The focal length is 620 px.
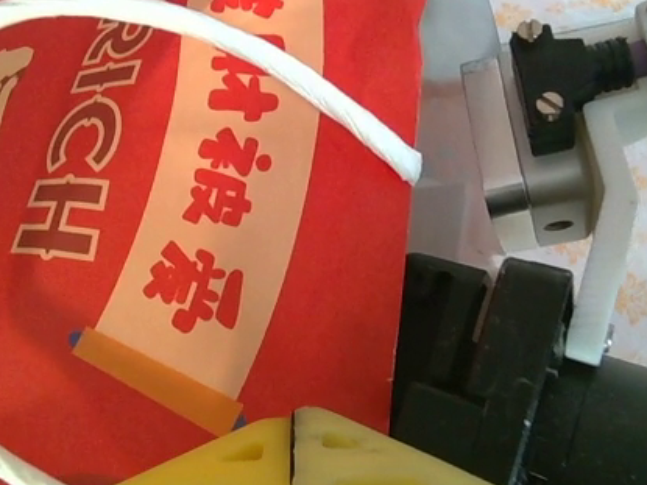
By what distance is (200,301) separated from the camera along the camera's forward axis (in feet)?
0.37

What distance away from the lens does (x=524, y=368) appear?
0.295ft

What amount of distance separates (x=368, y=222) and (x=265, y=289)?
0.02 m

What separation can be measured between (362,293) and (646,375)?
0.174ft

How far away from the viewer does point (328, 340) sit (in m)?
0.11

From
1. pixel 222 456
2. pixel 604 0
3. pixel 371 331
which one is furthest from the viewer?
pixel 604 0

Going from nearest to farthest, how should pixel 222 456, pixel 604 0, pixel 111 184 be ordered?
pixel 222 456
pixel 111 184
pixel 604 0

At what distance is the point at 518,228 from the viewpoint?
14.7cm

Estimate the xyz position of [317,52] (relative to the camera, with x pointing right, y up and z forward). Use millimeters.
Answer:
(-1, 38, 120)

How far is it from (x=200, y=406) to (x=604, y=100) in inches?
3.93

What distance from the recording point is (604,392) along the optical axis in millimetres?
108

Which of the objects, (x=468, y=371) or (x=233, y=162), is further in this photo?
(x=233, y=162)

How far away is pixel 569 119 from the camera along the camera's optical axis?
0.412 ft

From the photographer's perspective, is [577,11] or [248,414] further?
[577,11]

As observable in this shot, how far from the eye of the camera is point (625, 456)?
0.10 m

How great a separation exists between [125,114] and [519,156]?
86 millimetres

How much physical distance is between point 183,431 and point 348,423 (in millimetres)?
38

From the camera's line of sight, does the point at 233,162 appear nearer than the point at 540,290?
No

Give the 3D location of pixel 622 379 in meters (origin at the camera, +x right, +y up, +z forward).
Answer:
(0.052, -0.024, 0.110)

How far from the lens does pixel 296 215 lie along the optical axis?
111mm

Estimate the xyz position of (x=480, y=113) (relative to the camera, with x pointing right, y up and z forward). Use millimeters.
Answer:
(36, 30, 140)

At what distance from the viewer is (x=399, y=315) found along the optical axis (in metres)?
0.11

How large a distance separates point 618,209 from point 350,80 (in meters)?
0.06
